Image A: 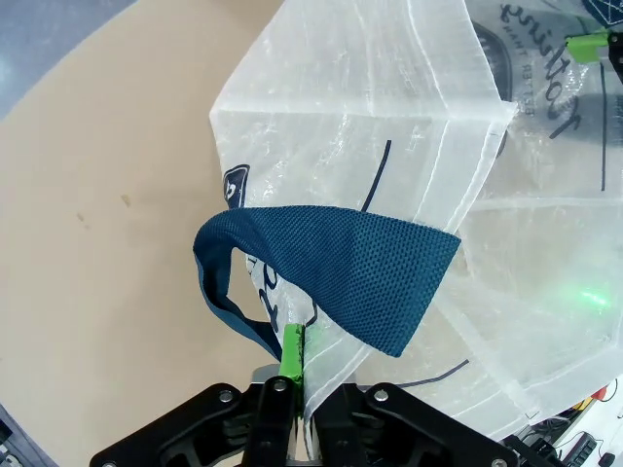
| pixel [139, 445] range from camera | 7.4 centimeters. |
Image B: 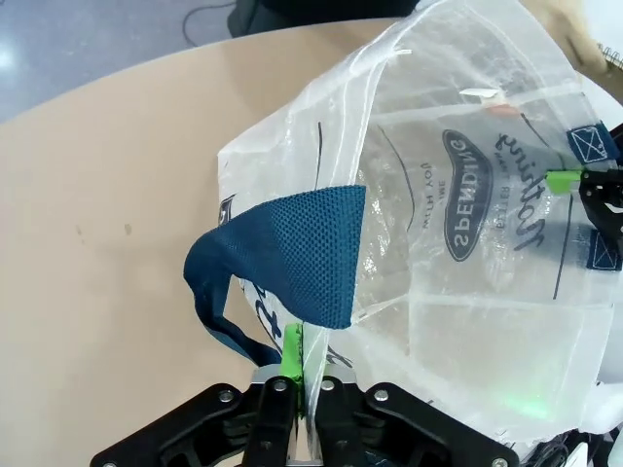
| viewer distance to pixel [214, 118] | 37.7 centimeters. |
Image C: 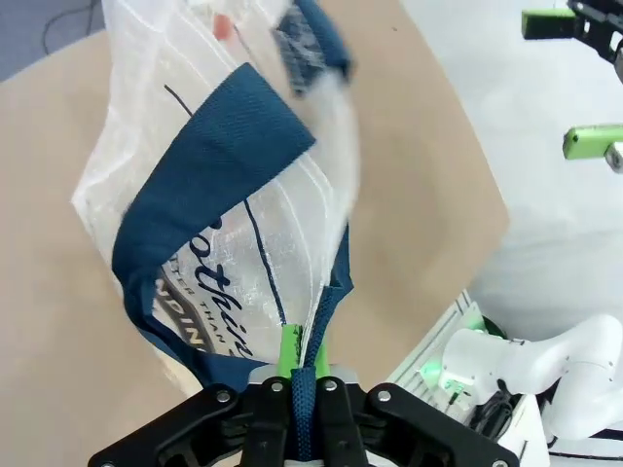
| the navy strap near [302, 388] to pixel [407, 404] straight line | 3.1 centimeters. |
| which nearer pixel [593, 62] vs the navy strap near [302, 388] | The navy strap near [302, 388]. |
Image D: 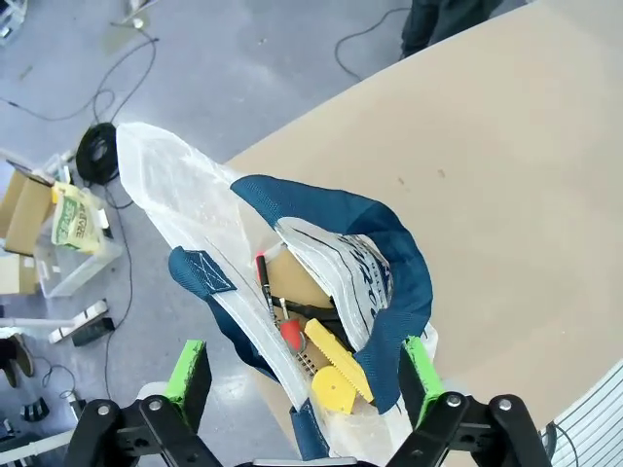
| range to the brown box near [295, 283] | 46.9 centimeters. |
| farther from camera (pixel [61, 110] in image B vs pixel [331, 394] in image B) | Pixel [61, 110] in image B. |
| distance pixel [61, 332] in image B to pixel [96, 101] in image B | 27.1 centimeters. |
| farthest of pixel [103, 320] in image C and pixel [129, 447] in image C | Pixel [103, 320] in image C. |
